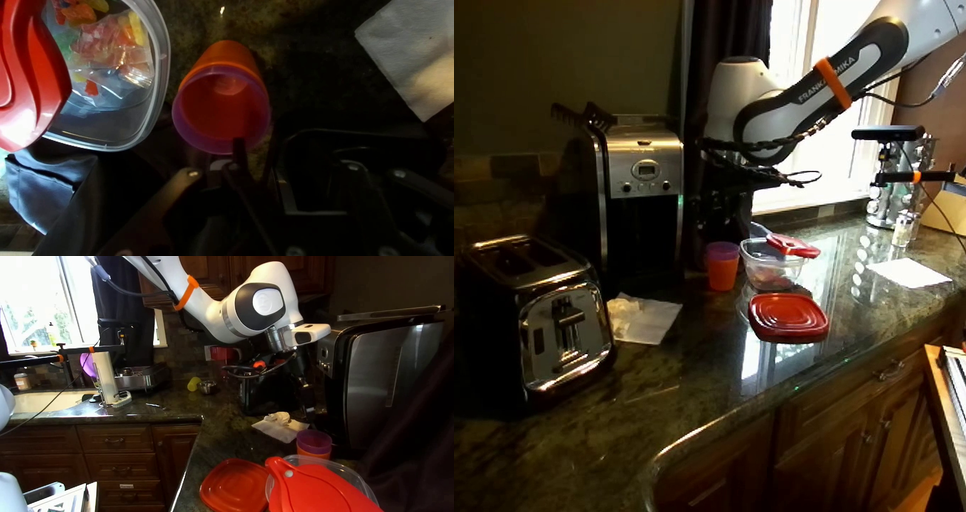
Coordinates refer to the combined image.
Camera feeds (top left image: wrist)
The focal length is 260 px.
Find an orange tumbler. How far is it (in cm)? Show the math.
Location: (227, 54)
Endpoints: (172, 119), (264, 82)
Size in pixels = √((264 − 172)² + (119 − 82)²) = 99 px
Physical size ≈ 7.9 cm
Distance from the camera = focal length × physical size ÷ size in pixels = 260 × 7.9 ÷ 99 = 20.7 cm
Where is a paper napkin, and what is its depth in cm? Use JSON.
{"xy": [400, 42], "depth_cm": 26.1}
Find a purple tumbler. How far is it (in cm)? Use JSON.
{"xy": [221, 110], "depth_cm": 26.3}
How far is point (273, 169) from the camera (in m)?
0.330
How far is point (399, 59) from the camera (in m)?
0.270
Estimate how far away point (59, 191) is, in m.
0.398
